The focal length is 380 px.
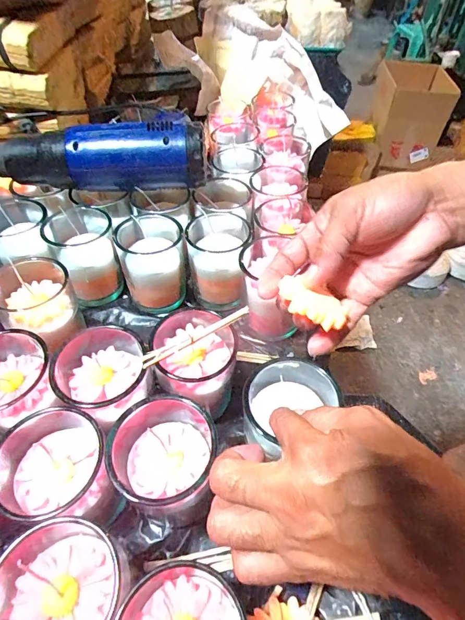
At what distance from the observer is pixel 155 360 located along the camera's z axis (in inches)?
11.49

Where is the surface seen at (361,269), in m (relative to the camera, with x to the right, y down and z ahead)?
(0.100, -0.031, 0.291)

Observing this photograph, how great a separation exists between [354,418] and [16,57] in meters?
0.545

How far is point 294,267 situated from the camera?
30.6cm

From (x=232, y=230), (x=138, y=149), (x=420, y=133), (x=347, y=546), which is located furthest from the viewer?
(x=420, y=133)

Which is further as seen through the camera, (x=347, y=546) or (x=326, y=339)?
(x=326, y=339)

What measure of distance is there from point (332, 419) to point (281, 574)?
89 mm

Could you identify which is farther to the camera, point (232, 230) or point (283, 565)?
point (232, 230)

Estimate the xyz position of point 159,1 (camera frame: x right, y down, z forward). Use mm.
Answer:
(-155, -653, 799)

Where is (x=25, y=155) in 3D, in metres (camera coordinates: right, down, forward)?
(-0.227, -0.170, 0.414)

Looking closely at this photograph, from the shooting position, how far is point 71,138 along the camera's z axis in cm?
40.4

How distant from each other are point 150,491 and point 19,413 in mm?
124

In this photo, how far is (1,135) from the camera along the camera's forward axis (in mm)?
511

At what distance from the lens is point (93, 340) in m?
0.332

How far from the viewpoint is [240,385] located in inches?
15.24

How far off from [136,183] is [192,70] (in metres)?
0.367

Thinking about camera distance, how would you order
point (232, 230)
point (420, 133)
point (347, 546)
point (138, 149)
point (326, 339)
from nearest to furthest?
point (347, 546) < point (326, 339) < point (138, 149) < point (232, 230) < point (420, 133)

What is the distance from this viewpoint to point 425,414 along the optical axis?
1141 millimetres

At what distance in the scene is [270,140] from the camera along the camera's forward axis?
1.843ft

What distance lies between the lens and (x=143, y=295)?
0.427 metres

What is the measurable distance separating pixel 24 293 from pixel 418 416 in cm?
114.2

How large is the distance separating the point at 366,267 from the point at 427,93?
1.654 meters

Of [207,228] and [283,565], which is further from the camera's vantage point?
[207,228]
